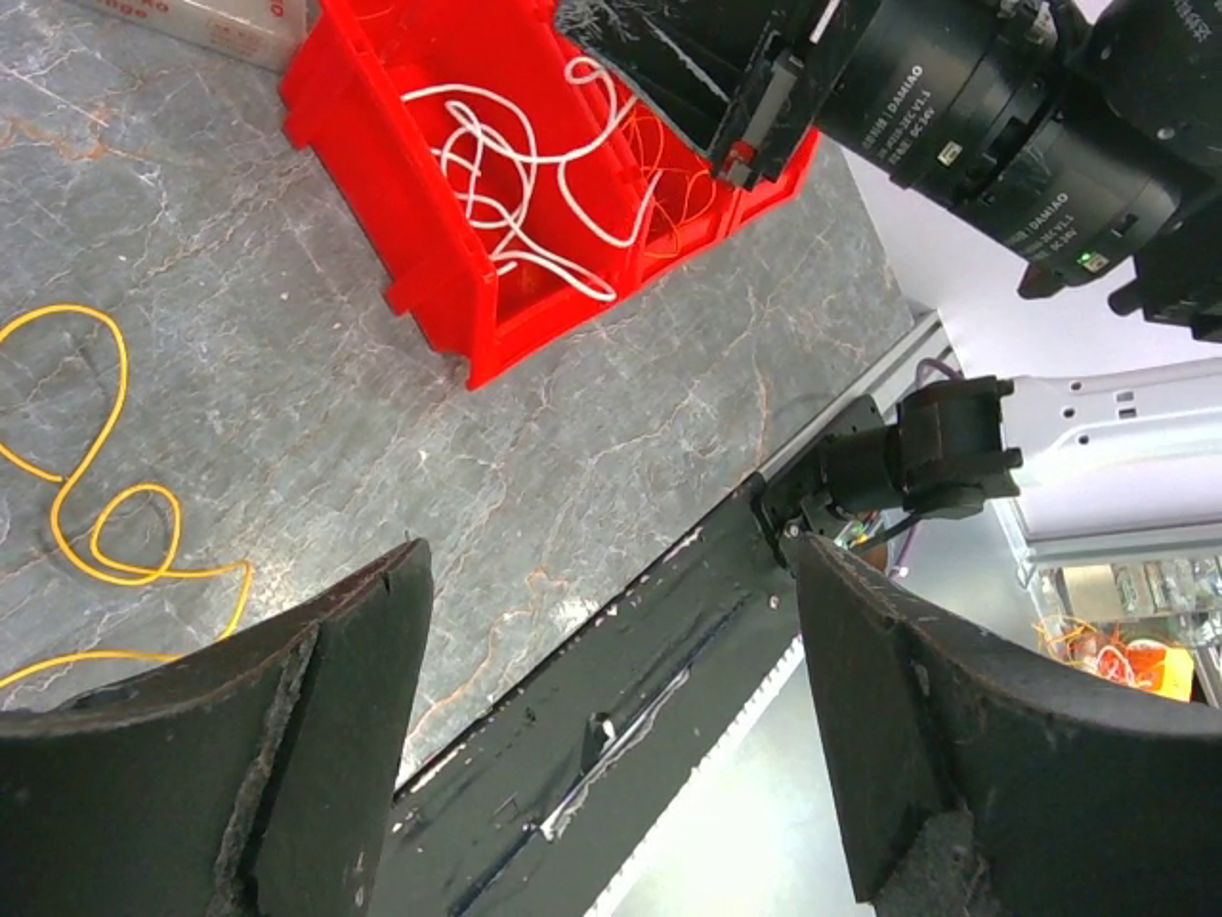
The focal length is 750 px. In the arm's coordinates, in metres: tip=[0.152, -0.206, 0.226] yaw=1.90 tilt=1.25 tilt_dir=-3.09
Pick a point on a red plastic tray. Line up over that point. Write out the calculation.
Red plastic tray: pixel (371, 52)
Spot straight below the gripper: (279, 621)
Offset right in the image ≈ -0.016 m, ignoring height (the point only appears right of the landing spot because of the viewpoint)
Offset up in the image ≈ 0.220 m
Image right, in the arm's axes = (cos(yaw), sin(yaw)) = (cos(1.90), sin(1.90)) = (-0.323, 0.946)
Image up, in the arm's axes = (-sin(yaw), cos(yaw)) = (-0.946, -0.323)
Move = offset right × image right + offset up × image up = -0.016 × (-0.323, 0.946) + 0.220 × (-0.946, -0.323) = (-0.203, -0.086) m
Goal = tip + move = (0.152, -0.206) + (-0.203, -0.086) = (-0.051, -0.292) m
Distance to move = √((-0.203)² + (-0.086)²) = 0.220 m
Lined up before the move (within 0.02 m)? 0.220 ≥ 0.02, so no
